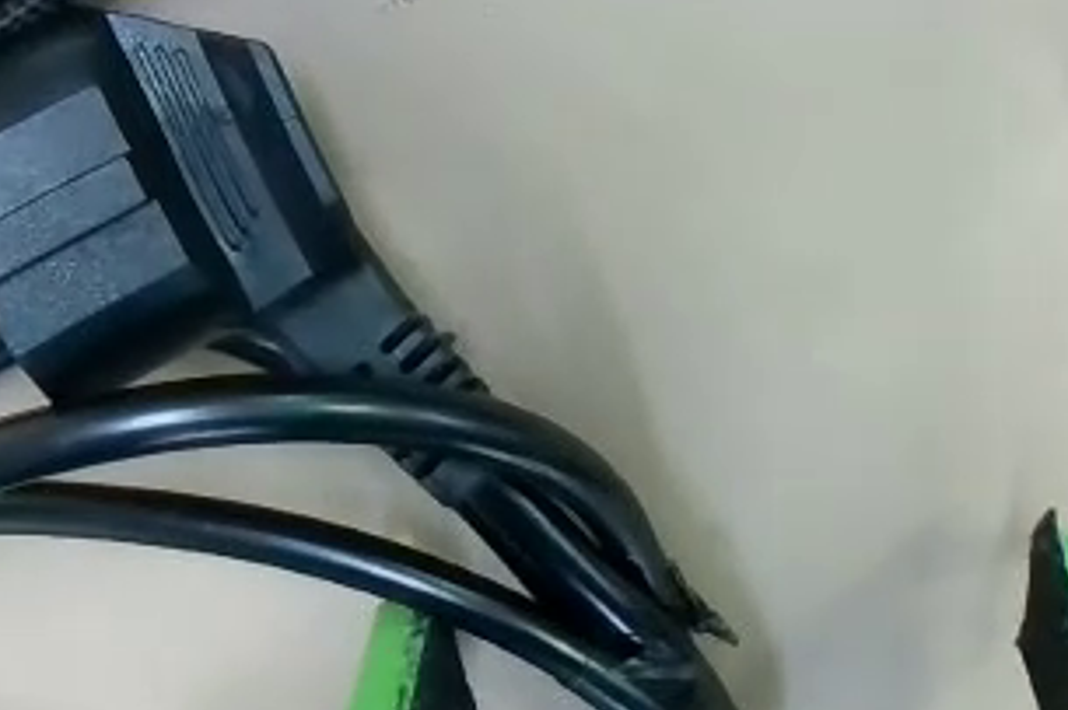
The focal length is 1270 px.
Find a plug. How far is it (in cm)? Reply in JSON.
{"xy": [127, 180], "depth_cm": 10.8}
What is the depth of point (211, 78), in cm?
11.7
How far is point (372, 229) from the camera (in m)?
0.141
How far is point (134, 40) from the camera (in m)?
0.114
